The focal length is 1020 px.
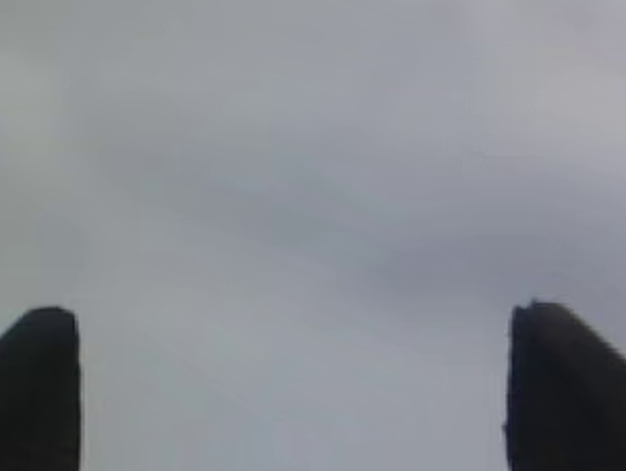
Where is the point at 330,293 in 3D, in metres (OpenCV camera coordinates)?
(0.005, 0.018, 0.323)

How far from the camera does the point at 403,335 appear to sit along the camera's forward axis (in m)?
0.316

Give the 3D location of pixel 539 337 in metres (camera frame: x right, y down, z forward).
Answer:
(0.024, 0.010, 0.111)

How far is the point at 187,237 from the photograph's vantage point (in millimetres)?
336

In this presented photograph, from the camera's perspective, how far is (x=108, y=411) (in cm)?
33.3

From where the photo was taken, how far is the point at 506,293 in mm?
311

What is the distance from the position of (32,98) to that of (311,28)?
0.342 ft

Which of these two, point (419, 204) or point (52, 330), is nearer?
point (52, 330)

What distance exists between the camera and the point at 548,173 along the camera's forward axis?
31.4 cm

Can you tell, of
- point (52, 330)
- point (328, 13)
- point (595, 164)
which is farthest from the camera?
point (328, 13)

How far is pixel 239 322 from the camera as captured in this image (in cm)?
32.8

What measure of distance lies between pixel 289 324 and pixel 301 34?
0.317ft

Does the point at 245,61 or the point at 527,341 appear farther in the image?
the point at 245,61

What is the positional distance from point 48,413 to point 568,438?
0.170 ft

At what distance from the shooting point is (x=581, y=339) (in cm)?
11.1

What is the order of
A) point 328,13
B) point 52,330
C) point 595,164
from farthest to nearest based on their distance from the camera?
point 328,13 → point 595,164 → point 52,330

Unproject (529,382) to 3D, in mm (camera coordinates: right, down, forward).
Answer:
(23, 15, 112)

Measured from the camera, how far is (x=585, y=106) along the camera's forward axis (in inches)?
12.37

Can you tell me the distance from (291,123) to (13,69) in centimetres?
10.8

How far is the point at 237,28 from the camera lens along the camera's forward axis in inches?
13.57

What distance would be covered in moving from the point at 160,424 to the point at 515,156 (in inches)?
5.45

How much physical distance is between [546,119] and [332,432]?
11.5cm

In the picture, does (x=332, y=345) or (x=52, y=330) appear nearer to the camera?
(x=52, y=330)
